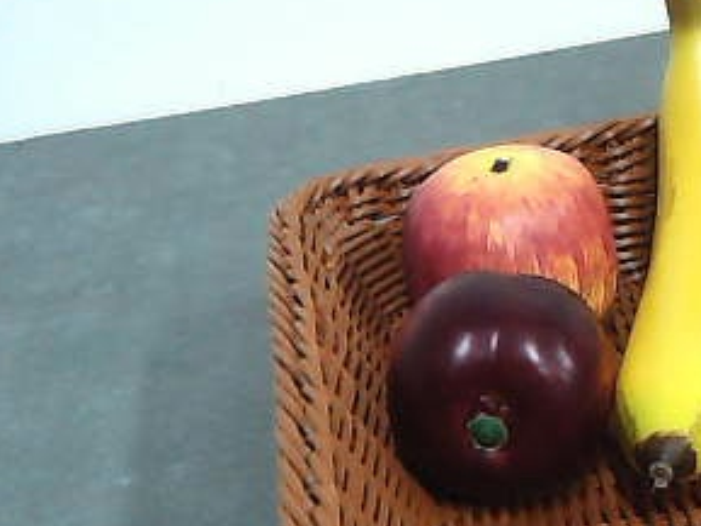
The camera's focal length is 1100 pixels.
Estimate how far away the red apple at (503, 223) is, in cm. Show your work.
Real size: about 6.7 cm
Edges: (403, 216), (611, 232)
Size in pixels = sqrt((611 - 403)^2 + (232 - 216)^2) = 209 px
Depth = focal length * real size / size in pixels = 1100 * 6.7 / 209 = 35.3 cm
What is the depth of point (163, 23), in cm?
64.9
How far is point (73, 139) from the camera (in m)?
0.677
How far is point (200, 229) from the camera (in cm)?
53.2
